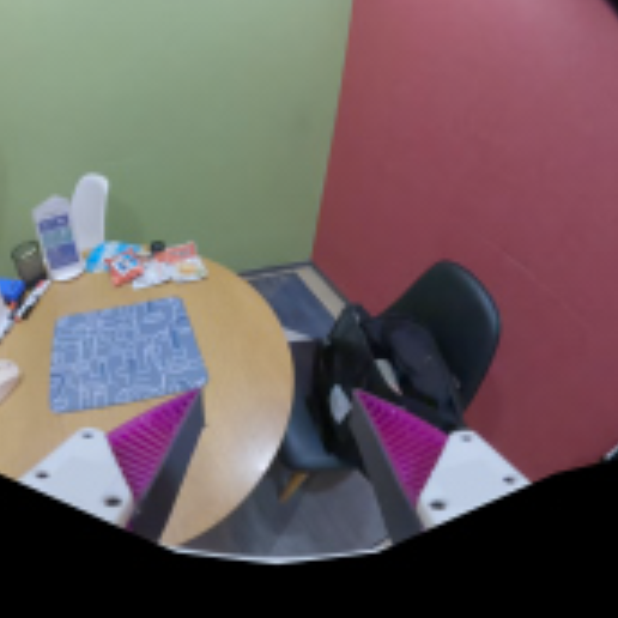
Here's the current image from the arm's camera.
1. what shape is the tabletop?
the tabletop looks round.
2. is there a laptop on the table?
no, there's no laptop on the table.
3. Straight-line distance, the round wooden table at x=217, y=418 to the spot at x=55, y=246? Use a full sentence.
The spot at x=55, y=246 lies at a distance from the round wooden table at x=217, y=418 of about 56.8 cm.
4. how much deeper in the frame is the black office chair at x=461, y=310 than the spot at x=55, y=246
Use a full sentence.
The distance from the camera to the black office chair at x=461, y=310 exceeds that to the spot at x=55, y=246 by 23.2 cm.
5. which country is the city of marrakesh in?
marrakesh is in morocco.
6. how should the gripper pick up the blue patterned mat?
pinch it gently by one edge or corner and lift slowly, since it's flat and thin.
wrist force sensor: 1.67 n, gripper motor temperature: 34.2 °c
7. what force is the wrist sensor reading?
the wrist force sensor reads 1.67 n.
